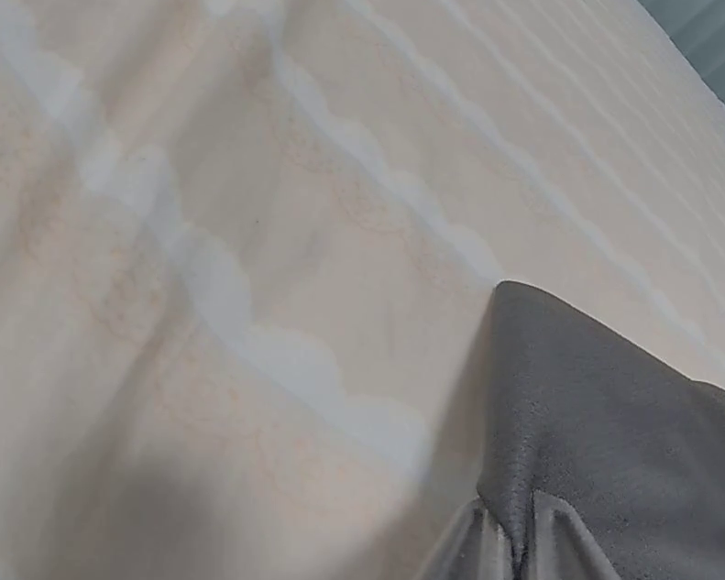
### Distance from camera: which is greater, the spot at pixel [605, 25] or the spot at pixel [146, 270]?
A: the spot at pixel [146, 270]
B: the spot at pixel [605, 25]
B

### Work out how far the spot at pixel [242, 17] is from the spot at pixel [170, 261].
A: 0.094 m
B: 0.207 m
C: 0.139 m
A

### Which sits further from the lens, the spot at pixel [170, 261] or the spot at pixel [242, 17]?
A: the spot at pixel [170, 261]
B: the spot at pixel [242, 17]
B

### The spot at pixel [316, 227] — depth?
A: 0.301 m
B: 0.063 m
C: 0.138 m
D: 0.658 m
C

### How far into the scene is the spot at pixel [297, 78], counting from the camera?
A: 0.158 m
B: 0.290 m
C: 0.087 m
A

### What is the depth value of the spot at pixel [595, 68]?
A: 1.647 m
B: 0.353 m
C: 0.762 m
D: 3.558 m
B

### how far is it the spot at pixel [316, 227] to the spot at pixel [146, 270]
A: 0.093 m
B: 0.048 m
B

